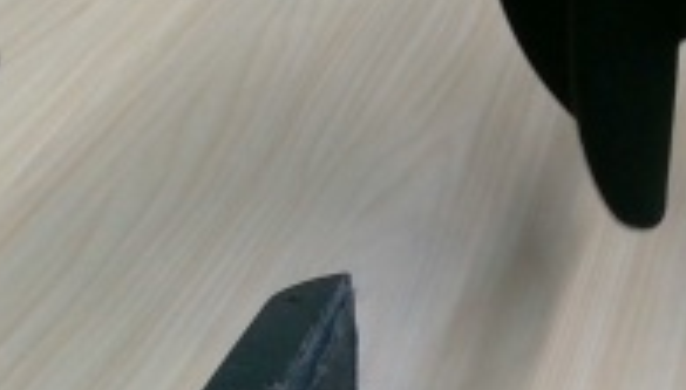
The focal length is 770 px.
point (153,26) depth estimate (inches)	19
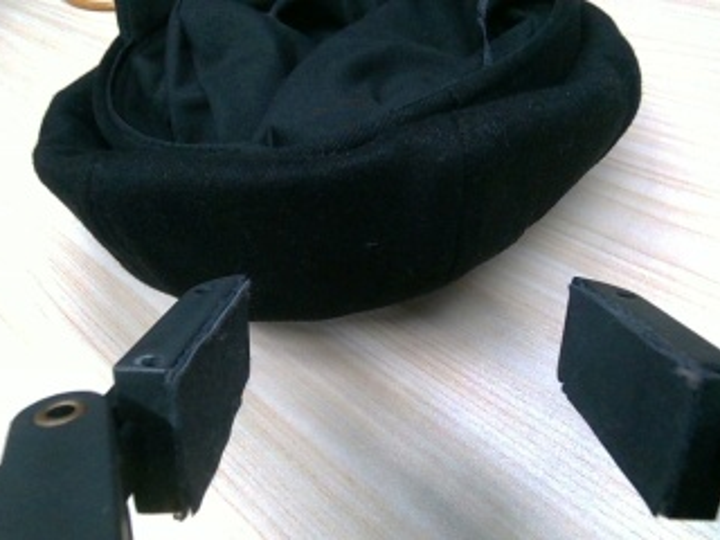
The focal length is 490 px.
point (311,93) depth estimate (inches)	6
